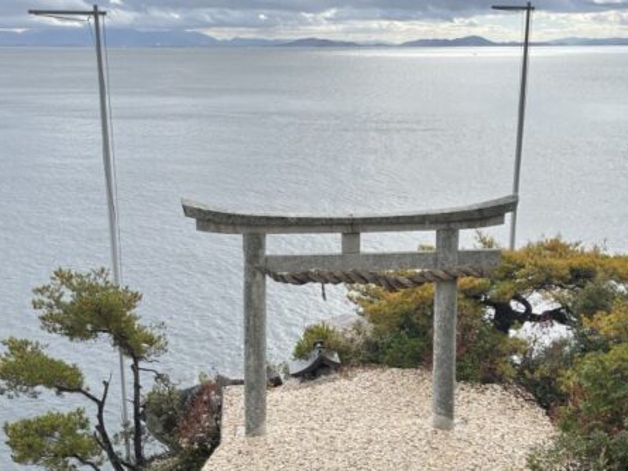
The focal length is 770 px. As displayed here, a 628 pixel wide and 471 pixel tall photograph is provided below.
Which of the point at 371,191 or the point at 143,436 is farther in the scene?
the point at 371,191

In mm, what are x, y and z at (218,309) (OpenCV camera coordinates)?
(-3847, 2972, 30830)

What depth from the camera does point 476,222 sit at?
1375 centimetres

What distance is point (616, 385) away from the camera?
43.6ft

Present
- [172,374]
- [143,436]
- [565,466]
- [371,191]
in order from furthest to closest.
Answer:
[371,191], [172,374], [143,436], [565,466]

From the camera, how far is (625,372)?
13.0 meters

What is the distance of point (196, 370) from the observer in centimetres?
2616

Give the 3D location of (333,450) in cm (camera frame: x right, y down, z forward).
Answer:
(36, 387, 1379)

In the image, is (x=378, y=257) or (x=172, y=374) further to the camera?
(x=172, y=374)

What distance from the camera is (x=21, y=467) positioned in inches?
880

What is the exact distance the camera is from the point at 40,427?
16060mm

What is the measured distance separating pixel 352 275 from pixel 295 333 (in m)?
15.6

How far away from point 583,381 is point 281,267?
18.9ft

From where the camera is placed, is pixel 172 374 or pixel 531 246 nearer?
pixel 531 246

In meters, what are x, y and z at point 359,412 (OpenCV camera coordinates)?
(0.93, 3.66, 15.84)

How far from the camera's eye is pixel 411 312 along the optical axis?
60.4 feet

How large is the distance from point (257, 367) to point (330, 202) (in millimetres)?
31461

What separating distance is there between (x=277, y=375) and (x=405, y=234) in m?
22.2

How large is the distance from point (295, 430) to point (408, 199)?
3217 cm

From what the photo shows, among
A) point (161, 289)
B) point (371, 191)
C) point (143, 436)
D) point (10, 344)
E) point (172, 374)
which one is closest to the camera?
point (10, 344)

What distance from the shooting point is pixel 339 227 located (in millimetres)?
13502

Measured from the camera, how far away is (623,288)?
59.6 ft

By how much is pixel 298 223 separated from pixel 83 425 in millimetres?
7313
